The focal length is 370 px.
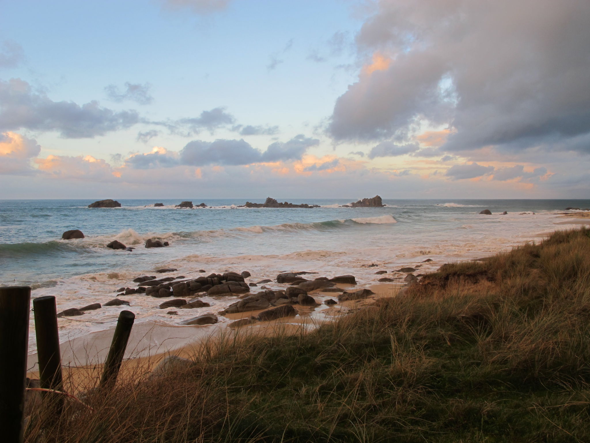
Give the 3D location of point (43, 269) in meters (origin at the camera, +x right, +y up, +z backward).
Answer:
(-11.32, -2.15, -16.56)

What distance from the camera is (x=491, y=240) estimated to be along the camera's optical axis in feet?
79.5

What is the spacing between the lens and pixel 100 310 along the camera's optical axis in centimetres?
995

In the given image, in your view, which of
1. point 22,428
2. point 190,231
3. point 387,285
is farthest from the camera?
point 190,231

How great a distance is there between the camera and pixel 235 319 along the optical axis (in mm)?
8914

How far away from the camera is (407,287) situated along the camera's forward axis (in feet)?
32.1

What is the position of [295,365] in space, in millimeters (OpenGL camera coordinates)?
(5, -1809, -4633)

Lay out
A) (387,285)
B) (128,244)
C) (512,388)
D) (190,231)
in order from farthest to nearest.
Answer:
1. (190,231)
2. (128,244)
3. (387,285)
4. (512,388)

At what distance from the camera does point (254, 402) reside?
12.1 feet

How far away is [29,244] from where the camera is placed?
2158cm

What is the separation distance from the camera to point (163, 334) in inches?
315

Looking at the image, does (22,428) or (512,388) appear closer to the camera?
(22,428)

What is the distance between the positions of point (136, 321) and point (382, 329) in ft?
20.1

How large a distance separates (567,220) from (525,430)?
4884cm

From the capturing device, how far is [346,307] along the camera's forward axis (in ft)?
30.8

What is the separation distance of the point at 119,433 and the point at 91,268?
16.1 metres

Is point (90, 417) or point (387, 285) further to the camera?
point (387, 285)

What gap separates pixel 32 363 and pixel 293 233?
2805 centimetres

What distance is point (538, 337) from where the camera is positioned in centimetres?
456

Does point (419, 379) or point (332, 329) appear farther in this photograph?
point (332, 329)

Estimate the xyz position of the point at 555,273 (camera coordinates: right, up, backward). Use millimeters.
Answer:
(6302, -1249, -8883)

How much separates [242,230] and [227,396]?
3184cm

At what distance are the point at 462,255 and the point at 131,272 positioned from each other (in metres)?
15.4
